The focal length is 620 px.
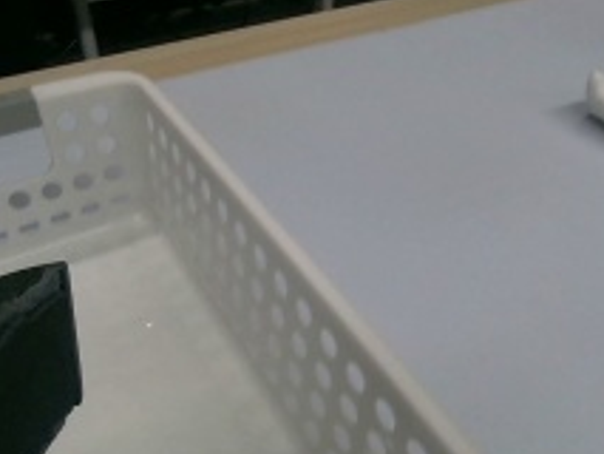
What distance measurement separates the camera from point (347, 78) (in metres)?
0.438

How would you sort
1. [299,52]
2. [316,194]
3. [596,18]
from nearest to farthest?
[316,194], [299,52], [596,18]

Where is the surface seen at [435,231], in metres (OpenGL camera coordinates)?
(0.069, -0.002, -0.315)

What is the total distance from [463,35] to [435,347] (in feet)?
1.072

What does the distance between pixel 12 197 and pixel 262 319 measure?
5.13 inches

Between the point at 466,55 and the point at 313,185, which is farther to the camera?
the point at 466,55

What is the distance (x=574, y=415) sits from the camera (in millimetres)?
233

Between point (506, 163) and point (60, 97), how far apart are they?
0.800 feet

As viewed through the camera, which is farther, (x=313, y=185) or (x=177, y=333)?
(x=313, y=185)

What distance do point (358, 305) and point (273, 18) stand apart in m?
1.973

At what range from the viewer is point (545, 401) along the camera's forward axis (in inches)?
9.39

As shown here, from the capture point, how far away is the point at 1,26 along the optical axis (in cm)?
136.7

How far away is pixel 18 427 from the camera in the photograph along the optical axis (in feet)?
0.238

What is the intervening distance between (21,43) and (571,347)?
1.432 m

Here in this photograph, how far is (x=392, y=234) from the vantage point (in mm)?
312

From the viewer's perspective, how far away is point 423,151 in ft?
1.210

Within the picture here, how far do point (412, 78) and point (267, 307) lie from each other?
0.280m

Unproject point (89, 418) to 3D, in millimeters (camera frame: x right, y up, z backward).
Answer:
(-79, -71, -229)

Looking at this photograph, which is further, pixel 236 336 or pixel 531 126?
pixel 531 126

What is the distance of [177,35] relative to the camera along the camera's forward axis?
2.001 metres

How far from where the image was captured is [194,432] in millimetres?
224

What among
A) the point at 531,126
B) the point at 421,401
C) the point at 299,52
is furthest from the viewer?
the point at 299,52

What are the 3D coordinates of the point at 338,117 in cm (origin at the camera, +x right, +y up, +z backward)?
(2.4, 7.0, -39.6)
